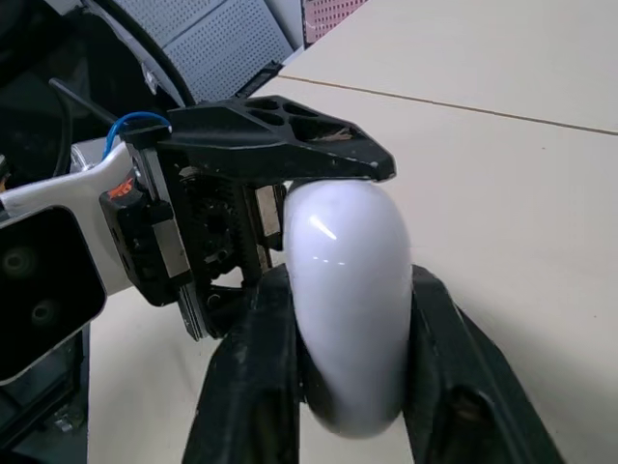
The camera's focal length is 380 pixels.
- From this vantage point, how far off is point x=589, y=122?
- 9.4 inches
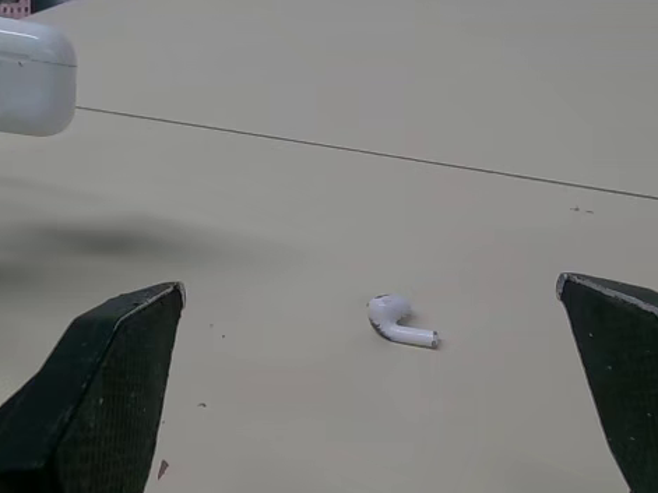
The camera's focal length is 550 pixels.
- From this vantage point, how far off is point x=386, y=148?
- 13.2 inches
